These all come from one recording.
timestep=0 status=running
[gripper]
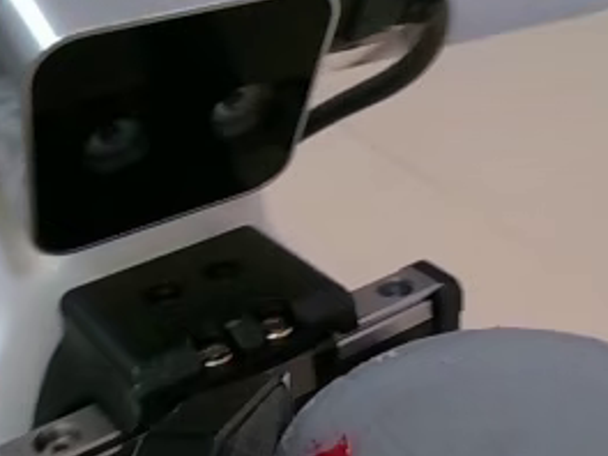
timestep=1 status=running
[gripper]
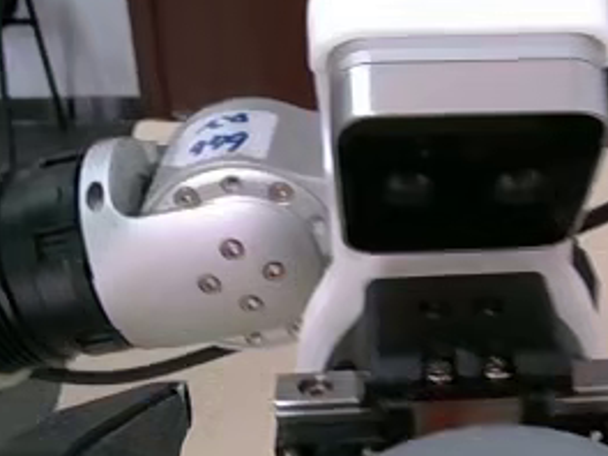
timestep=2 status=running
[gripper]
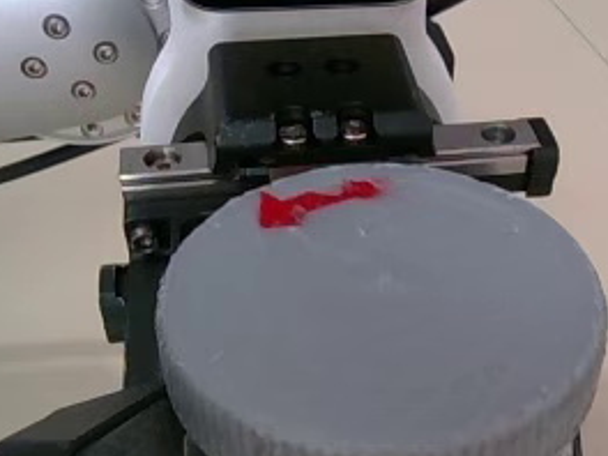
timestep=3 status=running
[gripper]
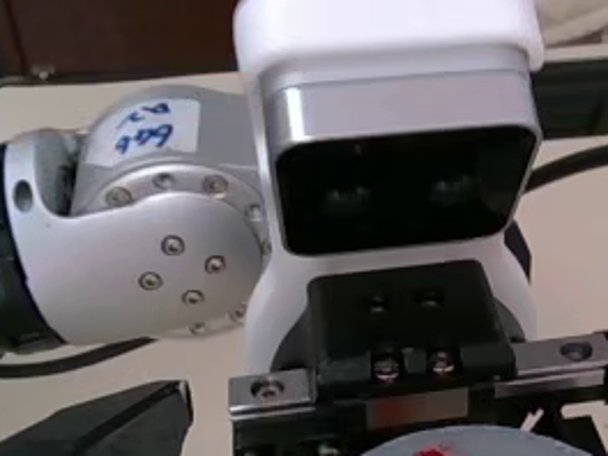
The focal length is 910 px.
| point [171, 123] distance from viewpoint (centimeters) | 24 |
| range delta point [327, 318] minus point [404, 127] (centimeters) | 3 |
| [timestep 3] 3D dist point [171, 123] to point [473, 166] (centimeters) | 12 |
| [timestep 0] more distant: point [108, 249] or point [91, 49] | point [108, 249] |
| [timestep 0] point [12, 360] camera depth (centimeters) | 15 |
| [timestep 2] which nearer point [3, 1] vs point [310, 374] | point [310, 374] |
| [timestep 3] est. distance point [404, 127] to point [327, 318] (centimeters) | 4 |
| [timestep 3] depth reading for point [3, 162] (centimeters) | 25 |
